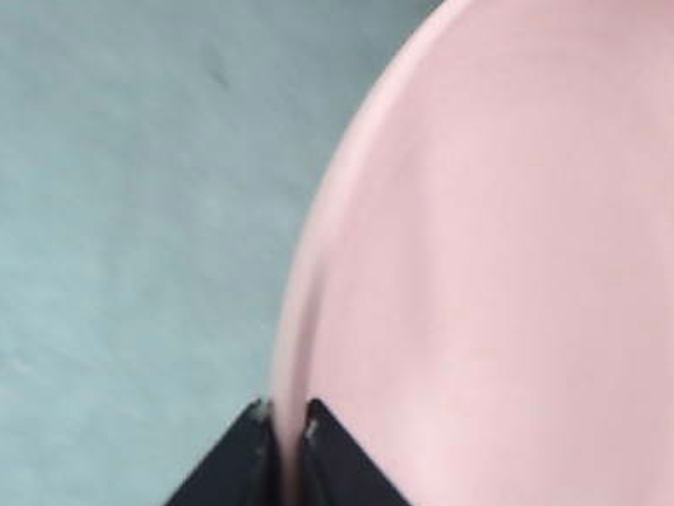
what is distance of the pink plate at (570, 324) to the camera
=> ~18.3 cm
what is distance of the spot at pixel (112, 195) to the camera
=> ~36.5 cm
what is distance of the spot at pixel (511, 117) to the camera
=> ~16.8 cm
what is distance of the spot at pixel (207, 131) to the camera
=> ~35.2 cm
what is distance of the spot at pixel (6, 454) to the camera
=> ~37.6 cm
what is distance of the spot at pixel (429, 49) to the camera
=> ~14.4 cm
